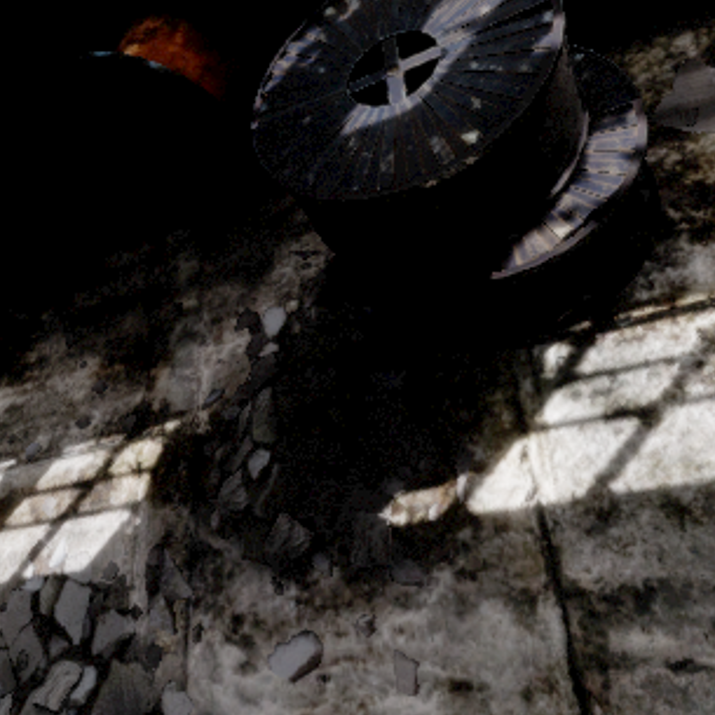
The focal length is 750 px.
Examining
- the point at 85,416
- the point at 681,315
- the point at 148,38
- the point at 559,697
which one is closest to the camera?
the point at 559,697

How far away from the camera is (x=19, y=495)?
703 centimetres

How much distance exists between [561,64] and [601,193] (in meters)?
0.85

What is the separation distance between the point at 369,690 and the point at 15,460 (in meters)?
4.31

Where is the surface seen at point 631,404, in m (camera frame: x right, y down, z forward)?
(1.73, 0.29, 5.27)

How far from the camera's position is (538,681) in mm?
4769

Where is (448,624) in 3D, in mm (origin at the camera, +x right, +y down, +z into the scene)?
(542, 1713, 5083)

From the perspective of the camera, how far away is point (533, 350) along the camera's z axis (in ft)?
18.6

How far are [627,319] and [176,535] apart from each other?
3803 millimetres

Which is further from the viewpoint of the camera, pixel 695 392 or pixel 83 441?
pixel 83 441

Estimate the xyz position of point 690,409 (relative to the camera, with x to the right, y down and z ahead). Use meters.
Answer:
(2.02, 0.31, 5.12)

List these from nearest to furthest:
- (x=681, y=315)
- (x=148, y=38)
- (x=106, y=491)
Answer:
(x=681, y=315) → (x=148, y=38) → (x=106, y=491)

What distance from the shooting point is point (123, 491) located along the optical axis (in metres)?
6.57

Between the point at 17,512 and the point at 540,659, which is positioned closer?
the point at 540,659

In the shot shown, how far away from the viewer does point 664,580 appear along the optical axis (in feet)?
15.6

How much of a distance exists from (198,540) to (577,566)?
2.85 metres

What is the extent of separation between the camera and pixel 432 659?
503 cm

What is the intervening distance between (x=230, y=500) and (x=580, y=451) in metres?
2.56

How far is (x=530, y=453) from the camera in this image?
5366 millimetres

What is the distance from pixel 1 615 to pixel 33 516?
0.90 metres

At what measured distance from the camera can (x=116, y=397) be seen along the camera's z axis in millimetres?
7096

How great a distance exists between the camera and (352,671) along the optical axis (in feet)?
17.0
